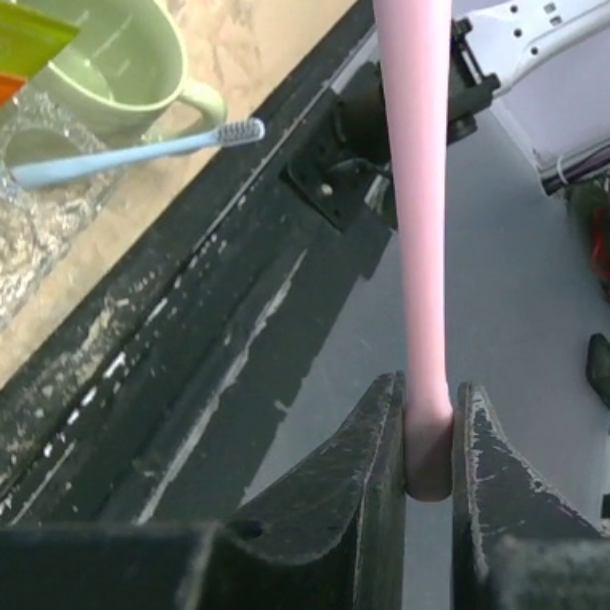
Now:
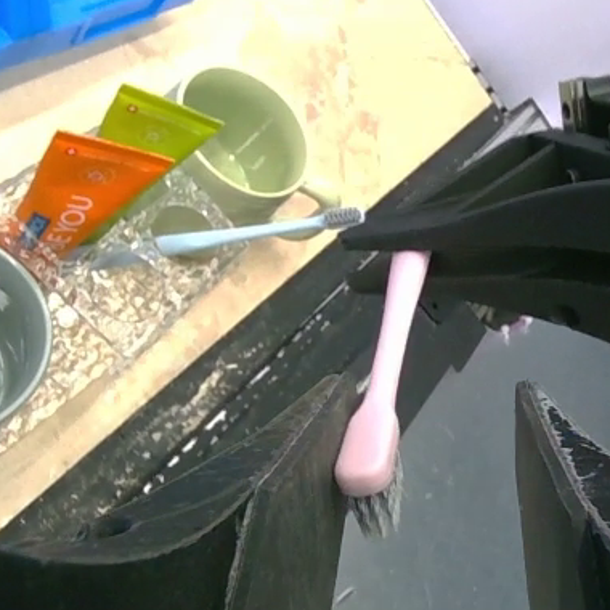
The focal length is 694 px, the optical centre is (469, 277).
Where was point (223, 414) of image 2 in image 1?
[123, 357]
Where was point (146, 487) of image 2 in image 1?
[48, 449]
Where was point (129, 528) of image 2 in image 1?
on the gripper
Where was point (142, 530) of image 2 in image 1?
on the gripper
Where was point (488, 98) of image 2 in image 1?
out of view
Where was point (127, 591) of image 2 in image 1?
on the gripper
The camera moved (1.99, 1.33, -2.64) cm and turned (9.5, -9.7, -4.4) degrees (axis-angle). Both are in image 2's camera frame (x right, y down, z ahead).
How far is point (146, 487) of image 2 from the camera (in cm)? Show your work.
In image 1: (48, 449)
Lens distortion: small
Corrected for the turn = (48, 449) rotated by (-9.5, 9.7, 4.4) degrees = (163, 529)
Shift in y = 529 - 487 = 42 px
Pixels from centre = 529 - 277 = 252 px
Depth = (focal length * move down - pixels from centre * move ahead) / shift = (694 * 1.33 - 252 * (-2.64)) / 42 = (923.02 - (-665.28)) / 42 = 1588.3 / 42 = 37.8 cm
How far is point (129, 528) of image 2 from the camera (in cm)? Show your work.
In image 1: it moves with the camera, so can't triangulate
Estimated depth: about 6.9 cm
